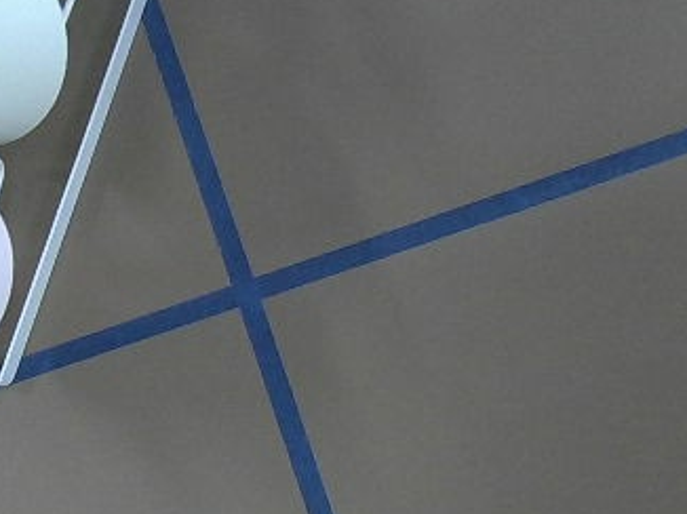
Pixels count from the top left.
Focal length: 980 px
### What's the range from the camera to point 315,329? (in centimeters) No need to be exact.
Close to 41 cm.

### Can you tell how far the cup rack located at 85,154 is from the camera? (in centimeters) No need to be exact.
Roughly 42 cm from the viewpoint.

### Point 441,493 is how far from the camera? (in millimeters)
Estimated at 398 mm.

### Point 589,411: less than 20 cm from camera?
Nope

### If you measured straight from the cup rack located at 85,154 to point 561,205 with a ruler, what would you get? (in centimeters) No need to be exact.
Around 20 cm, point to point.

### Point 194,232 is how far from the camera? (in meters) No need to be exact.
Roughly 0.41 m.

